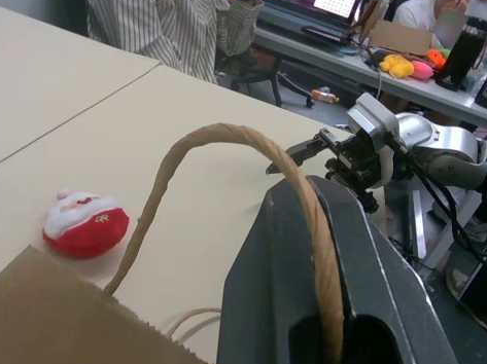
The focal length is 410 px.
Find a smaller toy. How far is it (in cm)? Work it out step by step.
Position in the image: (87, 224)
Opposite edges: (47, 218), (123, 234)
Size in pixels = sqrt((123 - 47)**2 + (234 - 218)**2) = 78 px
True size ~ 5.9 cm
Depth = focal length * true size / size in pixels = 410 * 5.9 / 78 = 31.0 cm
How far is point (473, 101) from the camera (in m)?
1.231
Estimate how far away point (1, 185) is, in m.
0.373
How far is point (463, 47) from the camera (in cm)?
122.1
